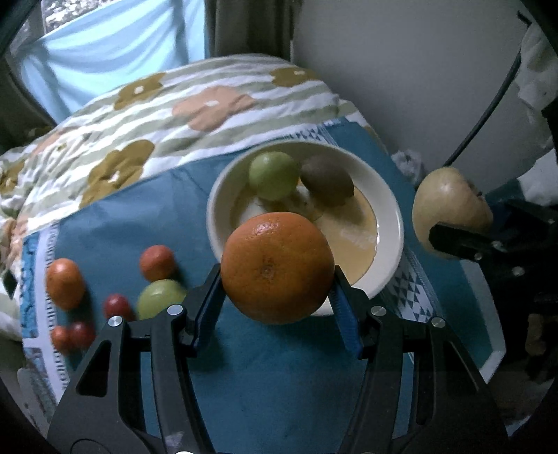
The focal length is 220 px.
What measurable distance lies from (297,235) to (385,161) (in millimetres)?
263

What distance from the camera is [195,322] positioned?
67mm

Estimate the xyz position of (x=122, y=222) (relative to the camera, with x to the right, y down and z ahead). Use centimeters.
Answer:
(-19.5, 1.1, 21.7)

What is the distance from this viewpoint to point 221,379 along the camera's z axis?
0.14 metres

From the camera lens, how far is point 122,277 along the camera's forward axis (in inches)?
7.24

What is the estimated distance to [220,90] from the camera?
0.71m

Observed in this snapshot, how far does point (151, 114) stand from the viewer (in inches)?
24.61

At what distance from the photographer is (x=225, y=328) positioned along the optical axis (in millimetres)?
171

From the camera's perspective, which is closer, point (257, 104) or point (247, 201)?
point (247, 201)

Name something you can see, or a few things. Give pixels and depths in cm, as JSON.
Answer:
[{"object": "white bowl", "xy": [392, 210], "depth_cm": 21.4}, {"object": "brown kiwi", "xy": [327, 180], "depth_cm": 22.1}, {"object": "blue cloth", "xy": [271, 376], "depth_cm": 14.9}, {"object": "green fruit", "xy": [273, 176], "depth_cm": 20.9}]

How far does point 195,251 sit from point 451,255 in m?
0.22

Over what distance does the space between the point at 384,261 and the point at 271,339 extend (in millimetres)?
129

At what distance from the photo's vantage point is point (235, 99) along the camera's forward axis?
68.3cm

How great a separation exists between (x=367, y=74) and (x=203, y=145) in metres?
0.73

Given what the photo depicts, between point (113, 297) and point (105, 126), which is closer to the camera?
point (113, 297)

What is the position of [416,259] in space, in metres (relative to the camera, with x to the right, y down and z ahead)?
(0.165, 0.054, 0.215)

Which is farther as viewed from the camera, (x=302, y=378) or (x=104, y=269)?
(x=104, y=269)

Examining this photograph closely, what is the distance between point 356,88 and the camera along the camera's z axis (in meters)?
0.82
